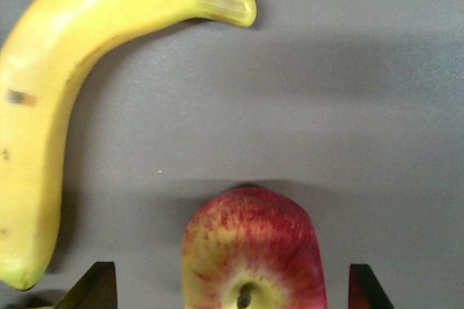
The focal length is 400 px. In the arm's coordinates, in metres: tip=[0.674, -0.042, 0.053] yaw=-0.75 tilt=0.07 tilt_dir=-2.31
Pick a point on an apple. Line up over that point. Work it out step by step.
Apple: at (252, 274)
Spot straight below the gripper: (232, 285)
Offset right in the picture: about 0.008 m
Offset up in the picture: about 0.007 m
Picture right, in the arm's axes = (cos(yaw), sin(yaw)) = (cos(-0.75), sin(-0.75)) = (0.732, -0.682)
Picture up, in the arm's axes = (-sin(yaw), cos(yaw)) = (0.682, 0.732)
Move = offset right * picture right + offset up * picture up = 0.008 * (0.732, -0.682) + 0.007 * (0.682, 0.732) = (0.011, 0.000) m
Target = tip + move = (0.674, -0.042) + (0.011, 0.000) = (0.685, -0.042) m
Length of the move = sqrt(0.011^2 + 0.000^2) = 0.011 m
Already lined up (within 0.02 m)? 0.011 < 0.02, so yes
